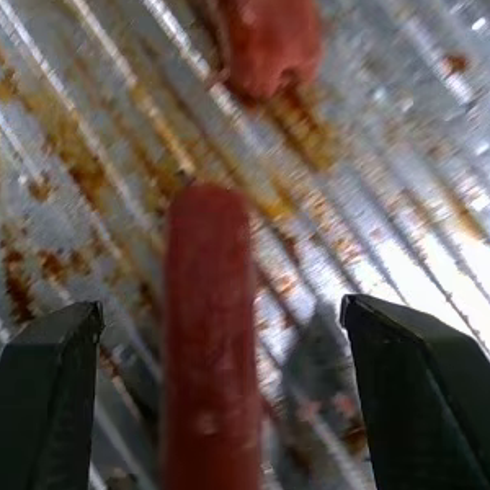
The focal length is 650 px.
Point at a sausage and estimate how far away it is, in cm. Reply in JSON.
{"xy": [214, 348], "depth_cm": 10.5}
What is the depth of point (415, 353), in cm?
7.9
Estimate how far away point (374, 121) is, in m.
0.120
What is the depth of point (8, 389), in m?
0.072
